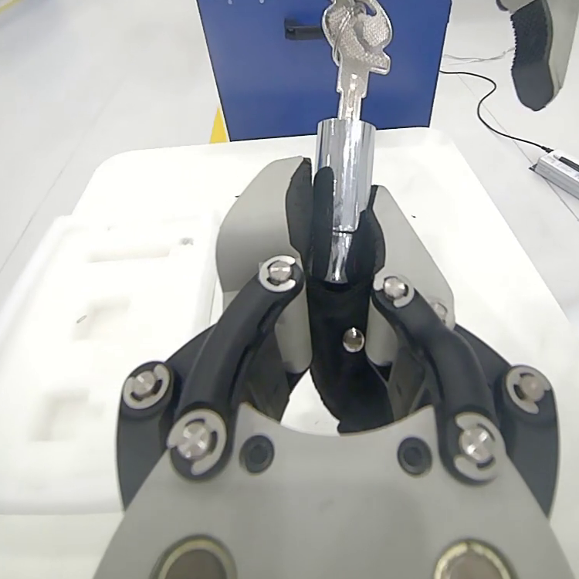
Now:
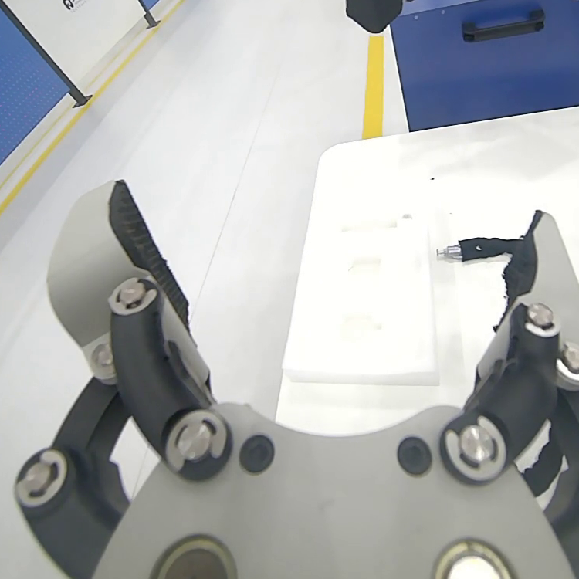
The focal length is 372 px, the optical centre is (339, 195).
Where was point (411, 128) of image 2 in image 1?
[231, 139]
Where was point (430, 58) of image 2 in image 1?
[248, 54]
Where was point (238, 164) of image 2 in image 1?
[43, 187]
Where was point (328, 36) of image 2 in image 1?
[181, 59]
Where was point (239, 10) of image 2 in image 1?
[85, 18]
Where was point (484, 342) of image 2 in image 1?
hidden
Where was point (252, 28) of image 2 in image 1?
[97, 38]
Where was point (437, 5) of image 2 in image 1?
out of view
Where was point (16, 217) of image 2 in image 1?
out of view
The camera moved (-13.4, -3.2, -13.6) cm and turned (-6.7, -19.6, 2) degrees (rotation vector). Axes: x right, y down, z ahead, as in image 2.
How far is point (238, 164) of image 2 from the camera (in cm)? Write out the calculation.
Match in image 1: (43, 187)
Lens distortion: too large to triangulate
Depth by eye ≈ 191.3 cm
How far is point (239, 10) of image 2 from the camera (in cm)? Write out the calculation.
Match in image 1: (85, 18)
Lens distortion: too large to triangulate
Depth by eye ≈ 355.8 cm
